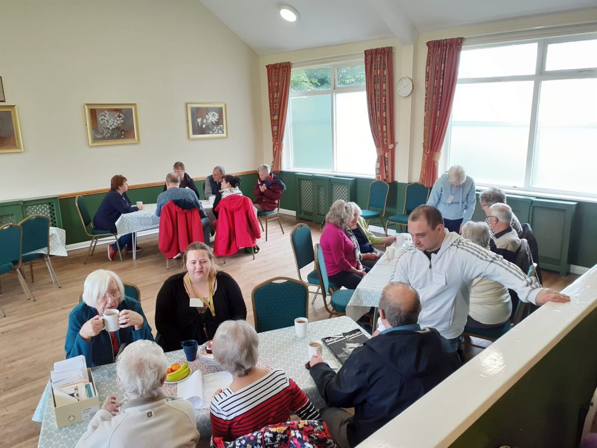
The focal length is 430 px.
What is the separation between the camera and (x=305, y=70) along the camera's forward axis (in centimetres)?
802

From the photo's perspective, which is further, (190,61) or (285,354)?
(190,61)

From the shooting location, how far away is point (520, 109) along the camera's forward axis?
221 inches

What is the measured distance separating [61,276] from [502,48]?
651cm

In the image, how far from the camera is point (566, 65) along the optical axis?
5.12 meters

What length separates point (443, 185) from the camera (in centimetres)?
520

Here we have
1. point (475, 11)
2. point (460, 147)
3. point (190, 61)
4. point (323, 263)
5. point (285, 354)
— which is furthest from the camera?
point (190, 61)

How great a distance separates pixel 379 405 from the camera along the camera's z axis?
1.74 meters

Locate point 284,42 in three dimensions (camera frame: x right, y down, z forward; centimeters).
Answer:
(-26, -328, 770)

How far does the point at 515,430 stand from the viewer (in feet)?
4.02

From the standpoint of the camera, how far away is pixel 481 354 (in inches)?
47.4

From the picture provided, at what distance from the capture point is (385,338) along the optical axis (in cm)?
173

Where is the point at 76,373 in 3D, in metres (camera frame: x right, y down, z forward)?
(-1.02, 0.68, 1.95)

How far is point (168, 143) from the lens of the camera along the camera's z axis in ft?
24.6

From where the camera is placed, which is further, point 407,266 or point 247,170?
point 247,170

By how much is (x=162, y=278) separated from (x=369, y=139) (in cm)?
412

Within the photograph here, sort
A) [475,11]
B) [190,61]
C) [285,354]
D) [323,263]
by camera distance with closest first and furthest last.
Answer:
[285,354] → [323,263] → [475,11] → [190,61]

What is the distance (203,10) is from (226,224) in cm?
423

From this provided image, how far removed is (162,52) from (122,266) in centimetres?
373

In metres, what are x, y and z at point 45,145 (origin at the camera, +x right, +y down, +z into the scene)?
(-3.72, -1.15, 6.27)

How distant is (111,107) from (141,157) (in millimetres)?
900

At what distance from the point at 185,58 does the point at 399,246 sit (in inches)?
219

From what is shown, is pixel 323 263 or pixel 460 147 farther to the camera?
pixel 460 147
